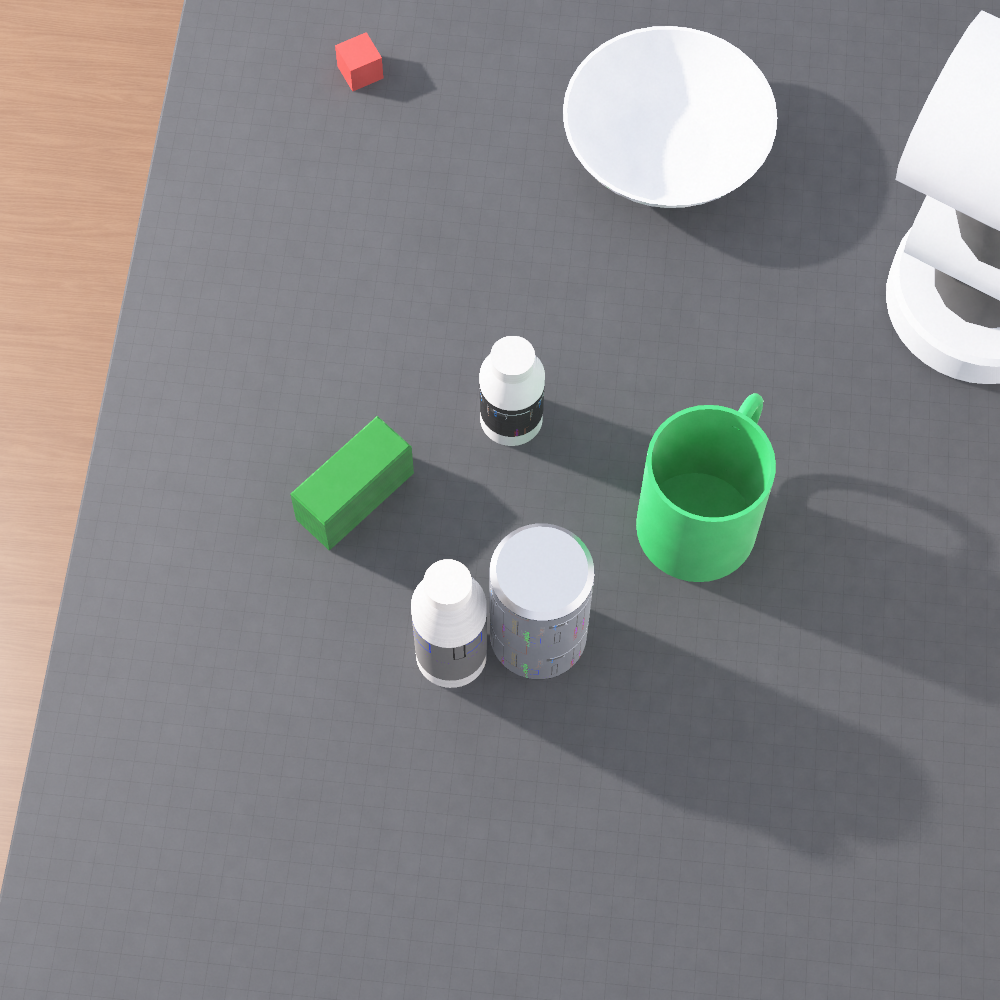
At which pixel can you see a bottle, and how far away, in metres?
[449,625], 1.280 metres

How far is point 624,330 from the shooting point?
1486mm

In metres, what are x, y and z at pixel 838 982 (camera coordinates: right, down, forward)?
(0.216, 0.307, 1.296)

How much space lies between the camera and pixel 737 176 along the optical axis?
150.9 cm

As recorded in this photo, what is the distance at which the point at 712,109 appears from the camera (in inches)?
61.16

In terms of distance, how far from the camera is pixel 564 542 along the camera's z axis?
1.29 meters

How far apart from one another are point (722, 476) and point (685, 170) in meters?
0.26

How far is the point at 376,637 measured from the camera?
54.68 inches

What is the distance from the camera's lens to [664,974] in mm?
1297

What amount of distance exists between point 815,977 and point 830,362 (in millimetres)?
444

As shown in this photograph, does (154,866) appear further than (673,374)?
No

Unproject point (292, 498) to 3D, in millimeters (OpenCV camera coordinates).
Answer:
(-141, -1, 1386)

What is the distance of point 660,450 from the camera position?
1369 mm

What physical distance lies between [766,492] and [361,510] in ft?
0.93

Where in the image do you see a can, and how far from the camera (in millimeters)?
(540, 600), 1270 millimeters

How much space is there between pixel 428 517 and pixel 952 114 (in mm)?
490

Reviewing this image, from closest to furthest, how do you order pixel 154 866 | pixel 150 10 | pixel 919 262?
1. pixel 154 866
2. pixel 919 262
3. pixel 150 10

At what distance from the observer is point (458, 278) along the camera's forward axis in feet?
4.93

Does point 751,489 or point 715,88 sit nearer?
point 751,489
